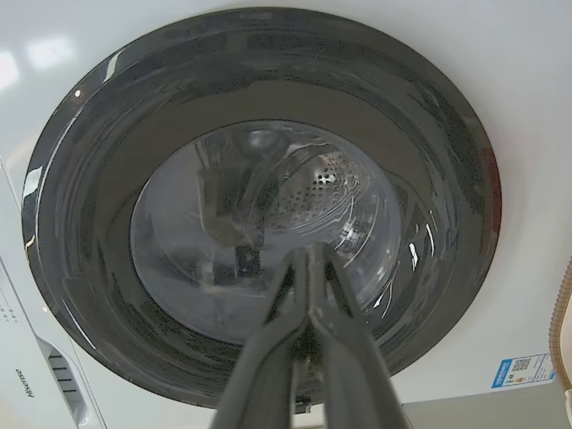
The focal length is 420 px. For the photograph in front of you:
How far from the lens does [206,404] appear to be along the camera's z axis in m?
0.555

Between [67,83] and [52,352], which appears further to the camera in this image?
[52,352]

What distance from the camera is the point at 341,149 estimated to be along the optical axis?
45.1 cm

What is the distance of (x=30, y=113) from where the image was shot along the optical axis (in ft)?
1.288

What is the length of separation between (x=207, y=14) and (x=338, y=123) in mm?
148

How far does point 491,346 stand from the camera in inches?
23.27

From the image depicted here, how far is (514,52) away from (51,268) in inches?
20.47

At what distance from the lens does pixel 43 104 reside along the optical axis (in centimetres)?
38.9

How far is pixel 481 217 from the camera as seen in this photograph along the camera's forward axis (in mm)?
442

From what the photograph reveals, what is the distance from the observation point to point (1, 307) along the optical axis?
499 mm

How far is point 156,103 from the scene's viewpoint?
38.0 cm

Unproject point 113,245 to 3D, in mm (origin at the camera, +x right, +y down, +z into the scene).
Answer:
(-187, 34, 457)

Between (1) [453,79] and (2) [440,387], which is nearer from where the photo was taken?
(1) [453,79]

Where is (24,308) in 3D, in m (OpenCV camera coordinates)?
(-0.311, 0.111, 0.499)

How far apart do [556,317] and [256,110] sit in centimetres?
43.8

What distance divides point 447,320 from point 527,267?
0.427 ft

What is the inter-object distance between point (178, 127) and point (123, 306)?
0.230 meters

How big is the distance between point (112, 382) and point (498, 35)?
0.624 metres

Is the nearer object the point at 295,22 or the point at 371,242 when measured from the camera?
the point at 295,22

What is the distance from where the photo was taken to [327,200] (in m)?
0.498

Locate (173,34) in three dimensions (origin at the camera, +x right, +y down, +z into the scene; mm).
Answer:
(-93, -149, 346)
